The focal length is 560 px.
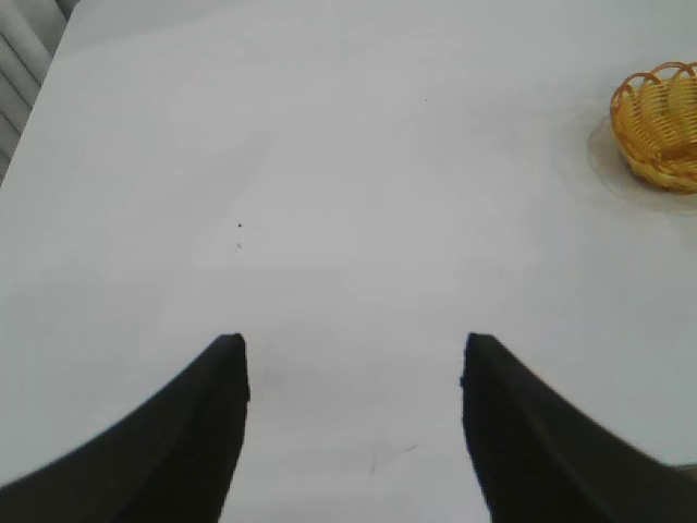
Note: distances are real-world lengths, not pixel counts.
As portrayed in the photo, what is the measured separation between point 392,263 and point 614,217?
0.17 m

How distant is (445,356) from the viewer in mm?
366

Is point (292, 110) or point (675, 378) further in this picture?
point (292, 110)

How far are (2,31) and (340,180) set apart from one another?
0.43m

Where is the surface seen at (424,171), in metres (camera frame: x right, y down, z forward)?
(0.056, -0.062, 0.463)

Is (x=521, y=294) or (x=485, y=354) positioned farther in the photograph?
(x=521, y=294)

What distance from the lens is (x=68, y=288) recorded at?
40.7 centimetres

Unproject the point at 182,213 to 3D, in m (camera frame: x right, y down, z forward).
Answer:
(-0.137, -0.027, 0.446)

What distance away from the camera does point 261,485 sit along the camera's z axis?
325mm

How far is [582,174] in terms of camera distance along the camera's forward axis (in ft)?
1.49

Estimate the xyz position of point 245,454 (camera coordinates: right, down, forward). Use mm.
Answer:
(-65, 123, 335)

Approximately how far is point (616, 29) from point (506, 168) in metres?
0.23

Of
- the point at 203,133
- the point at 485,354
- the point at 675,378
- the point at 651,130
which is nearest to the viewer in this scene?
the point at 485,354

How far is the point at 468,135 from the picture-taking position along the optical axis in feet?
1.59

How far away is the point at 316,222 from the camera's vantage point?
1.429ft

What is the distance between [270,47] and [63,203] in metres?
0.25

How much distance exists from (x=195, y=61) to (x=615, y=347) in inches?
17.86

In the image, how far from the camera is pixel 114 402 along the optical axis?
35.7 cm

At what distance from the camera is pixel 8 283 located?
0.41m

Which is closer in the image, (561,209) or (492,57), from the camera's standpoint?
(561,209)

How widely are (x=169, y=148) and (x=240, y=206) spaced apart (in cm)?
9.6

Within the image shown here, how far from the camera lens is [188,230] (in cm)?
43.5

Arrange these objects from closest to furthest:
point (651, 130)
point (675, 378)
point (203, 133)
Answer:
point (675, 378) → point (651, 130) → point (203, 133)
